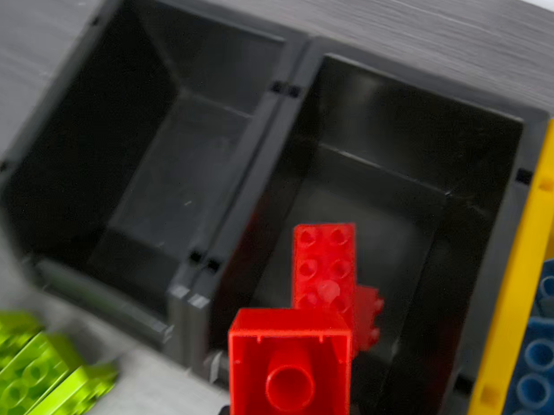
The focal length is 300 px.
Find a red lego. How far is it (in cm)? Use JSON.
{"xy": [288, 345], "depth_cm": 7.8}
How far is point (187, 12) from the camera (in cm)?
17.0
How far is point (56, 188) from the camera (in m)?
0.175
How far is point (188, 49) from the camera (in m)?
0.197
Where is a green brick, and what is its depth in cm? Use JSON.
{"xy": [46, 360], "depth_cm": 18.8}
